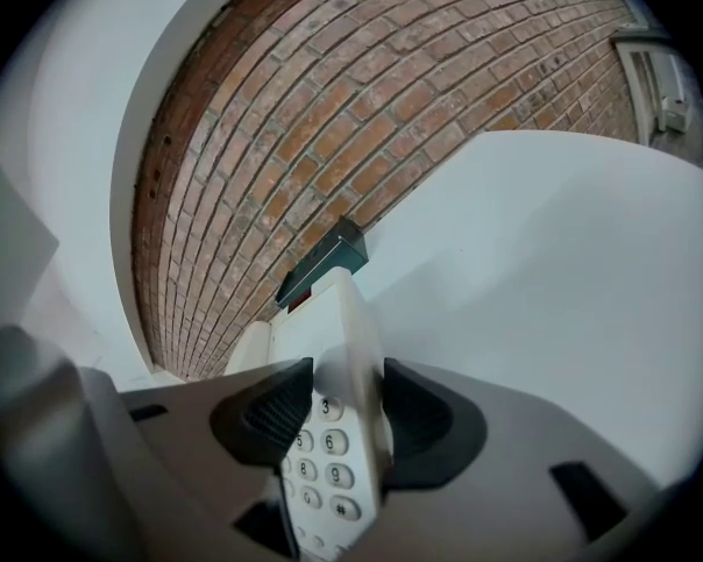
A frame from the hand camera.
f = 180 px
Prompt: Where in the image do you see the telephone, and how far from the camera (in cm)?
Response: [338, 327], 10.7cm

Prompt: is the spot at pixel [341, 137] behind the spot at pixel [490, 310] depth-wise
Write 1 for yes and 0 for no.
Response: 1

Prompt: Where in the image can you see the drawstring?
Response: Not found.

